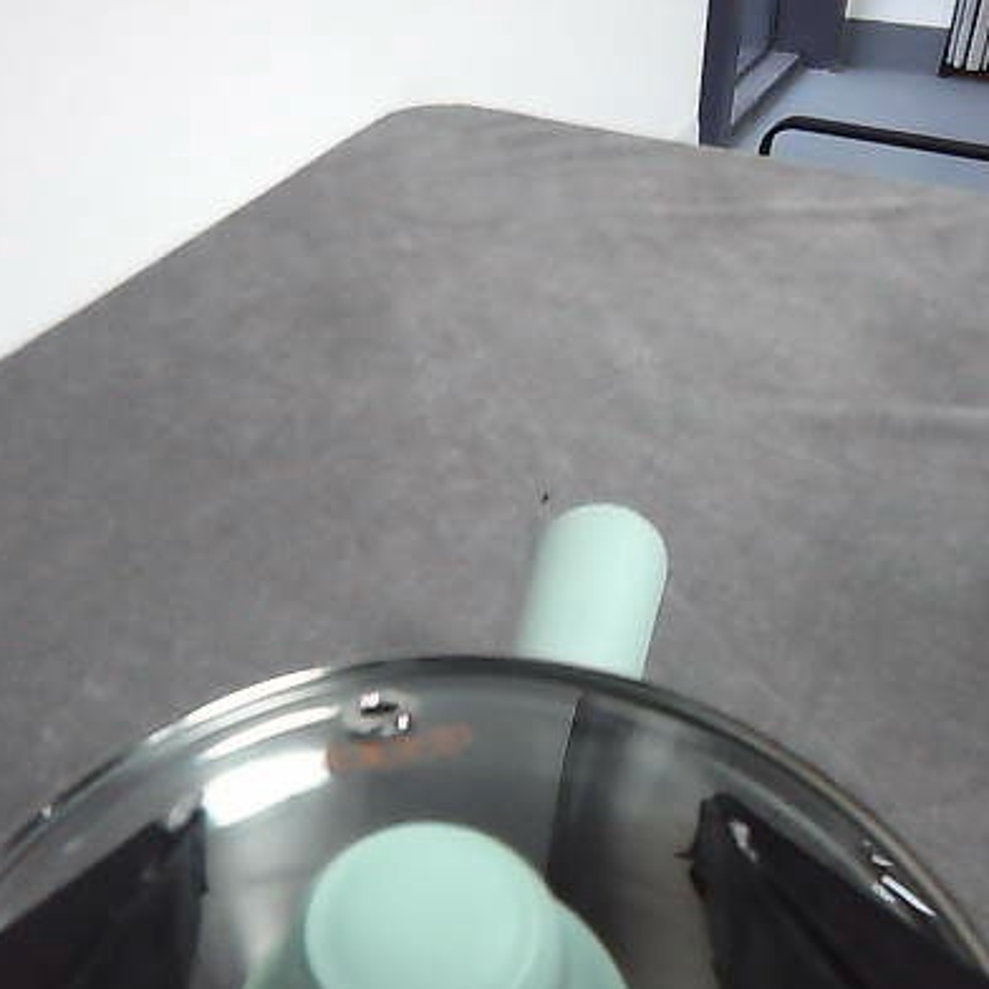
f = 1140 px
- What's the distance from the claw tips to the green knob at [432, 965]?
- Around 0.5 in, I'd say.
